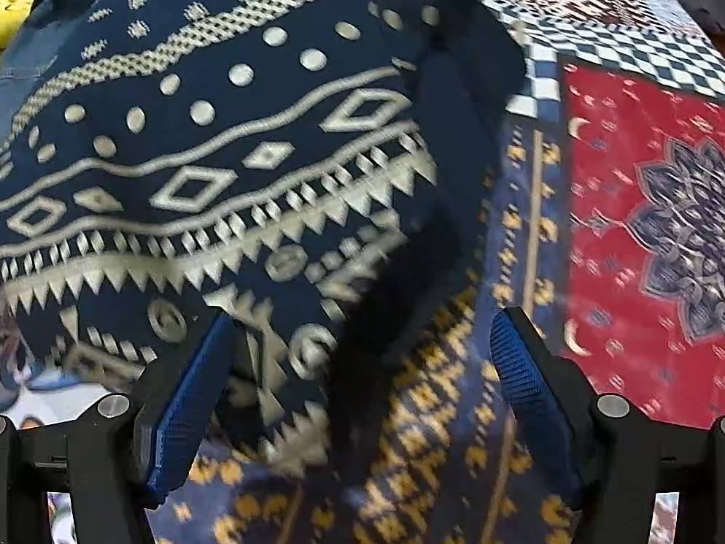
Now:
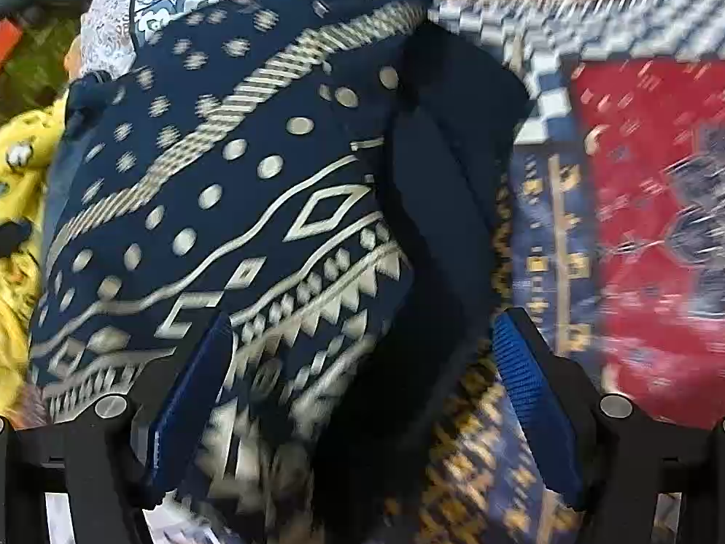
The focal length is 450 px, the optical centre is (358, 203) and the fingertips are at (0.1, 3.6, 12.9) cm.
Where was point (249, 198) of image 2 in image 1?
[283, 85]
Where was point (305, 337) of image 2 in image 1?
[333, 224]
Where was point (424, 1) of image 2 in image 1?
out of view
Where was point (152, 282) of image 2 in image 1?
[153, 151]
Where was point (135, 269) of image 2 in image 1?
[138, 132]
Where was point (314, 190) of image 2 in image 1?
[357, 90]
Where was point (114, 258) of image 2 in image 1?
[113, 118]
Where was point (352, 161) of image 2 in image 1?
[395, 74]
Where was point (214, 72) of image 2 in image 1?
out of view
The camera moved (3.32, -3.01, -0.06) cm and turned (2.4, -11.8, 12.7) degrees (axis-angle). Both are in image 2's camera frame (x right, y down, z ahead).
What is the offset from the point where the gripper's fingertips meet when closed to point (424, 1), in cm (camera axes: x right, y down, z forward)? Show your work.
Same point in image 1: out of view, so can't triangulate
Depth by eye: about 19.2 cm
Right of the camera: about 3.1 cm
Down from the camera: about -9.3 cm
Offset = (right, down, depth) - fingertips = (3.1, -9.3, 19.2) - (0.1, 3.6, 12.9) = (3.0, -12.9, 6.3) cm
Would the fingertips close on that exact spot? no
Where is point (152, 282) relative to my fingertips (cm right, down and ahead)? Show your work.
Same point in image 1: (153, 151)
Lens distortion: large, but it mostly cancels out here
With the camera's turn undone = (153, 151) rotated by (-2.4, 11.8, -12.7) degrees = (252, 206)
Disparity in x = 252 - 152 = 100 px
Pixels from centre = 252 - 358 = -106 px
Depth = (focal length * move right - pixels from centre * move ahead) / disparity = (450 * 3.32 - (-106) * (-0.06)) / 100 = (1494 - 6.36) / 100 = 1487.64 / 100 = 14.9 cm
Right of the camera: about -7.5 cm
Down from the camera: about 2.8 cm
Offset = (right, down, depth) - fingertips = (-7.5, 2.8, 14.9) - (0.1, 3.6, 12.9) = (-7.6, -0.8, 2.0) cm
Would the fingertips close on that exact spot? no
